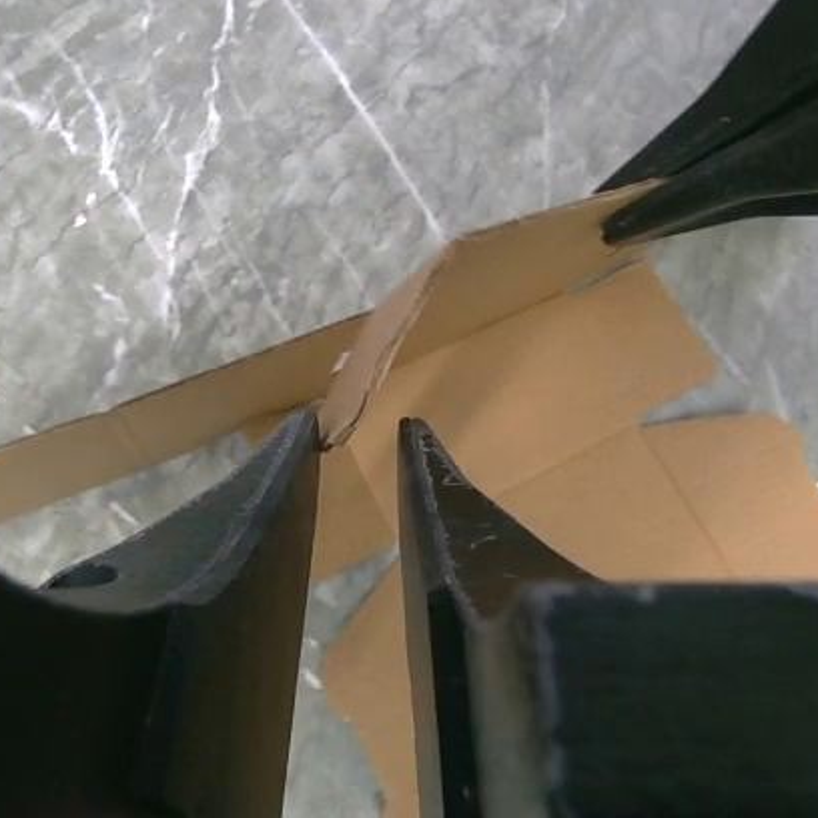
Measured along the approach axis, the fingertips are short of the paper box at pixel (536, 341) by 0.113 m.
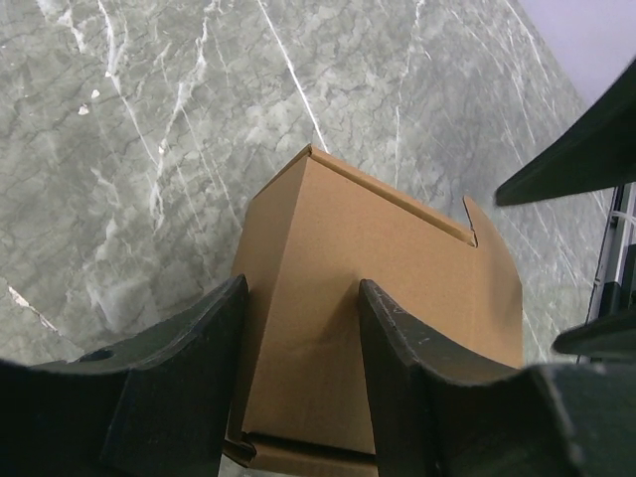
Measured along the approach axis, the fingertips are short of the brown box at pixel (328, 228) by 0.018 m.
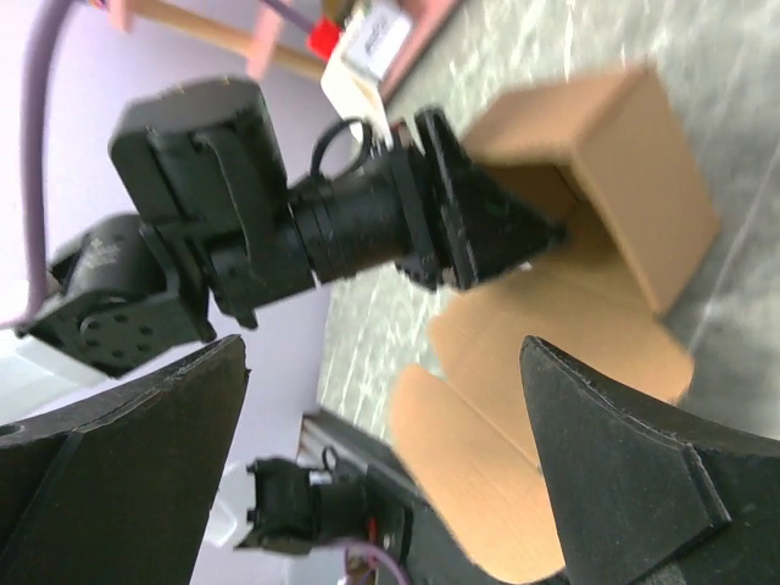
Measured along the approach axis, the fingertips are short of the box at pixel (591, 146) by 0.082 m.
